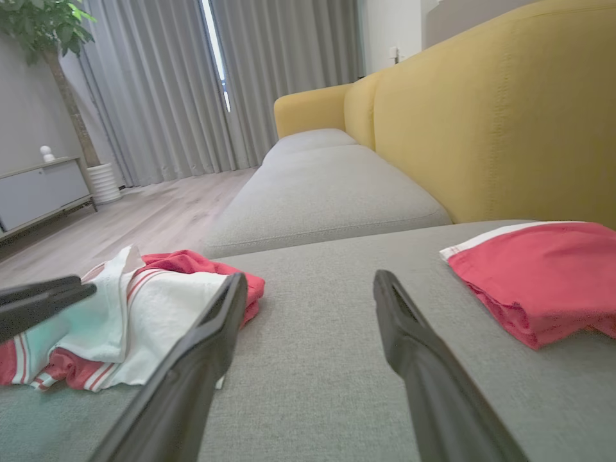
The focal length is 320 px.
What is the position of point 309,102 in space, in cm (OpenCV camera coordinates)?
(1.2, -104.3, 266.7)

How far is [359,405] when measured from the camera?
205 millimetres

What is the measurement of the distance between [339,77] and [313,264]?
3450mm

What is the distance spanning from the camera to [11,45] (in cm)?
257.3

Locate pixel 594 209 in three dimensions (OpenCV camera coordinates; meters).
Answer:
(0.524, -0.040, 0.569)

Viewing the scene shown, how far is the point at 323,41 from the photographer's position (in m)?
3.316

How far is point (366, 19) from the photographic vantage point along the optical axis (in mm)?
2924

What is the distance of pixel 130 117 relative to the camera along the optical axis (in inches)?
140.05

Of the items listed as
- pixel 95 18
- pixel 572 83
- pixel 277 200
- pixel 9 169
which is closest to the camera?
pixel 572 83

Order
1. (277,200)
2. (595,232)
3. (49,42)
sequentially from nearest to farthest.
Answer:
(595,232) → (277,200) → (49,42)

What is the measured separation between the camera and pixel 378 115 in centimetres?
147.9

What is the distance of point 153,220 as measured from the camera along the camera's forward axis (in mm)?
2216

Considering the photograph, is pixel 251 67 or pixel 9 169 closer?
pixel 9 169

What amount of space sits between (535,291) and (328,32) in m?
3.665

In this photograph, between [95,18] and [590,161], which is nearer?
[590,161]

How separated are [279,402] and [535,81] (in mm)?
594

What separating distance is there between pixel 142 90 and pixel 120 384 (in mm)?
3962

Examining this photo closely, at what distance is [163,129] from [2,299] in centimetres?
383.0

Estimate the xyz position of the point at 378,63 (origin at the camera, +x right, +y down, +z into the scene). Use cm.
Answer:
(57.7, -135.8, 267.0)

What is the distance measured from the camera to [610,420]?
0.567 feet

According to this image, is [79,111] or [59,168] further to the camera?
[79,111]

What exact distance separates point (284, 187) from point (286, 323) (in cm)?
62.2

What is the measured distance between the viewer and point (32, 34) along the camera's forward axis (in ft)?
8.092
